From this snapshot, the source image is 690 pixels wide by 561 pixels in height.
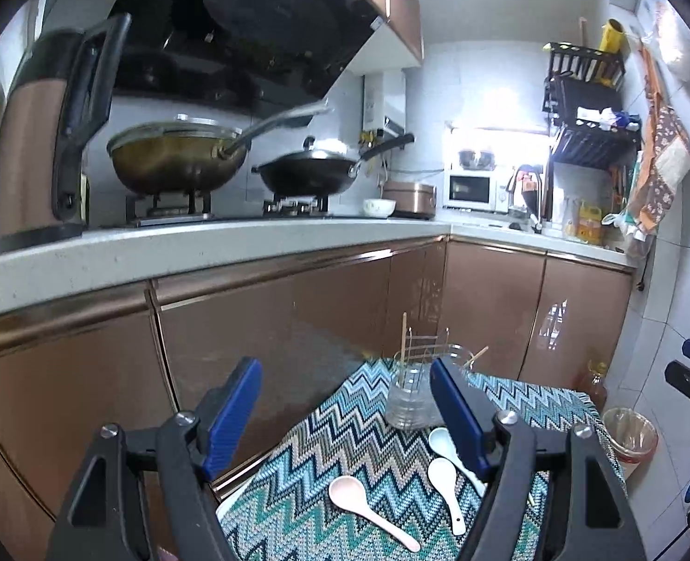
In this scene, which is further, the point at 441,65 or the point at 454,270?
the point at 441,65

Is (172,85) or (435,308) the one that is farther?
(435,308)

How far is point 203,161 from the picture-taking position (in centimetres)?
43.9

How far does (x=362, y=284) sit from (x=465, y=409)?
0.525 metres

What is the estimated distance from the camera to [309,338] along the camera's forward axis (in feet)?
1.582

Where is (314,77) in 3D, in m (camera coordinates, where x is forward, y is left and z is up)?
(0.862, 0.115, 0.756)

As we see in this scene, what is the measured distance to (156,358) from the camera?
0.252 metres

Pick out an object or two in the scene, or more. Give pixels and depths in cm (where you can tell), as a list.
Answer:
- bin [631, 440]
- kettle [40, 156]
- holder [413, 391]: 42.3 cm

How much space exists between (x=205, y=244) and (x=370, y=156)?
1.983 ft

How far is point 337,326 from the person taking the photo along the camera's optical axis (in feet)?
1.802

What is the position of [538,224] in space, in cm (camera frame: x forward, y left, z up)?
(122.6, -101.7, 29.7)

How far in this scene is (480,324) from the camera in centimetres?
117.2

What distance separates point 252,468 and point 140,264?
0.377 m

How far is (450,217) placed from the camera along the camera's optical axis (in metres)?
1.685

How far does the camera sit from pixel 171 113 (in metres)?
0.645

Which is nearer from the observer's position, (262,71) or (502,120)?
(262,71)

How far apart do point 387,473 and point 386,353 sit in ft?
1.510

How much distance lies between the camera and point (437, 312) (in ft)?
4.056
